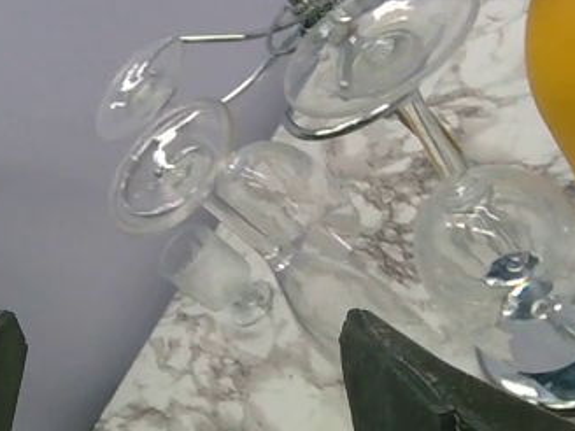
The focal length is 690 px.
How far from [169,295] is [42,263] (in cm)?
18.3

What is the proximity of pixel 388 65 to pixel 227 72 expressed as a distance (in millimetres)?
746

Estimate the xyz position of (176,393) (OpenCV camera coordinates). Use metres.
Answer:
(-0.125, 0.200, 0.757)

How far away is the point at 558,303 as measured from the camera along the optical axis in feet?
0.946

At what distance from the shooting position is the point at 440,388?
0.323 feet

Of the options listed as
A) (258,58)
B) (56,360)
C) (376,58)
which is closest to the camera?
(376,58)

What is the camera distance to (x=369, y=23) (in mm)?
252

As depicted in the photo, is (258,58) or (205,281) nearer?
(205,281)

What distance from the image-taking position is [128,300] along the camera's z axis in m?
0.882

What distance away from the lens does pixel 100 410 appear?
868 mm

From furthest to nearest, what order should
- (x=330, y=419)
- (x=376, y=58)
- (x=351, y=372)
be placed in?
(x=330, y=419)
(x=376, y=58)
(x=351, y=372)

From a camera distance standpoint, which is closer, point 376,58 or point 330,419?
point 376,58

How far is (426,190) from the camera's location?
693mm

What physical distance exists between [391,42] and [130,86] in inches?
7.50

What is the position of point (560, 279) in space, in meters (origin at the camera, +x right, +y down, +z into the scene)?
(0.106, 0.025, 0.283)

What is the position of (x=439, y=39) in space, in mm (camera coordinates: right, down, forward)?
(46, -54, 220)

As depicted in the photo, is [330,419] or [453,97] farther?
[453,97]

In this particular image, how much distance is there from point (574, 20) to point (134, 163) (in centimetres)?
19.3

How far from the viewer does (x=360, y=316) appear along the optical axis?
0.138m

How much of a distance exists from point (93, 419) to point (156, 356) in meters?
0.139

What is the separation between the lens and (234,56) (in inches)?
37.72

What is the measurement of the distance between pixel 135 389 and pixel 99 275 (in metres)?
0.152

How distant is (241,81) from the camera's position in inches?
38.09
